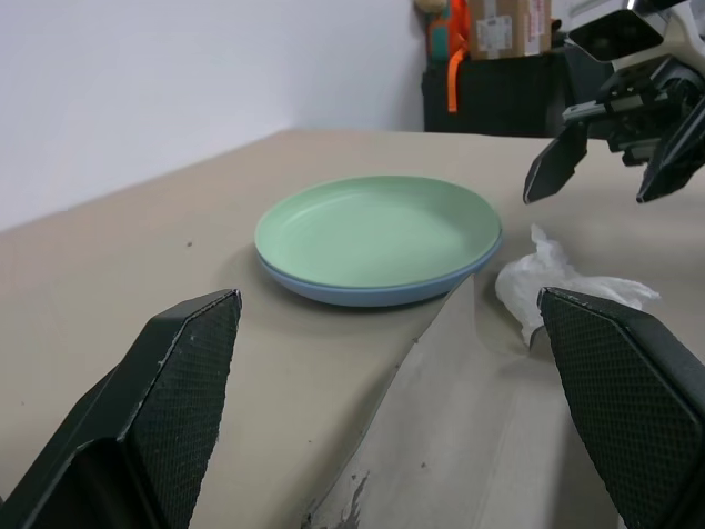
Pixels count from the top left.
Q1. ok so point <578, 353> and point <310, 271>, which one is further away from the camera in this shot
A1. Point <310, 271>.

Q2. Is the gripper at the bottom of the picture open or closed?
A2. The gripper is open, with a wide gap between its two fingers.

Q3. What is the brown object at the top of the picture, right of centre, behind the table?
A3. It is a cardboard box with labels on it.

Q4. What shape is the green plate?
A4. Round, with a low raised rim

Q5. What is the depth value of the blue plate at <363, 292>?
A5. 26.3 cm.

